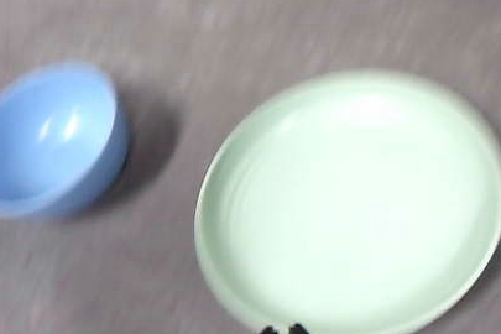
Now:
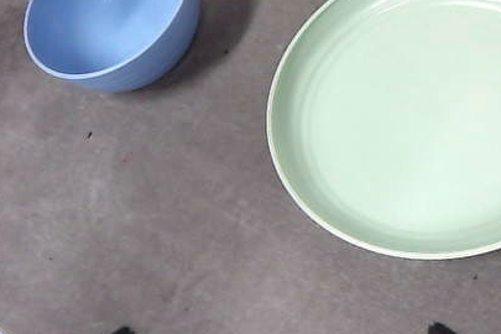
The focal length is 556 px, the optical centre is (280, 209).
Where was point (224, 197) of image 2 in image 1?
[163, 306]
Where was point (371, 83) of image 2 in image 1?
[289, 189]
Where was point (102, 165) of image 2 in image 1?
[42, 287]
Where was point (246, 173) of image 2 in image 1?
[182, 281]
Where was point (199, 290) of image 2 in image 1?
out of view
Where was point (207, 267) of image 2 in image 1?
out of view
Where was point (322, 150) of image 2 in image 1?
[250, 252]
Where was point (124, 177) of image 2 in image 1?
[65, 296]
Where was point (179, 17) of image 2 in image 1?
[111, 146]
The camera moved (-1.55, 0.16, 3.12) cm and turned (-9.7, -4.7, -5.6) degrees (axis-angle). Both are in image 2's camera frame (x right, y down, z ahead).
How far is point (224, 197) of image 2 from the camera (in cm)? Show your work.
Same point in image 1: (163, 306)
Lens distortion: small
With the camera's turn undone = (163, 306) rotated by (9.7, 4.7, 5.6) degrees = (207, 201)
Parallax in x = 207 − 224 = -17 px
Pixels from centre = 207 − 280 = -73 px
Depth = (focal length × move right − pixels from centre × move ahead) / parallax = (556 × (-1.55) − (-73) × 3.12) / (-17) = (-861.8 − (-227.76)) / (-17) = -634.04 / (-17) = 37.3 cm
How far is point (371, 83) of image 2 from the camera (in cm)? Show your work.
Same point in image 1: (289, 189)
Lens distortion: small
With the camera's turn undone = (289, 189) rotated by (9.7, 4.7, 5.6) degrees = (342, 96)
Parallax in x = 342 − 371 = -29 px
Pixels from centre = 342 − 280 = 62 px
Depth = (focal length × move right − pixels from centre × move ahead) / parallax = (556 × (-1.55) − 62 × 3.12) / (-29) = (-861.8 − 193.44) / (-29) = -1055.24 / (-29) = 36.4 cm
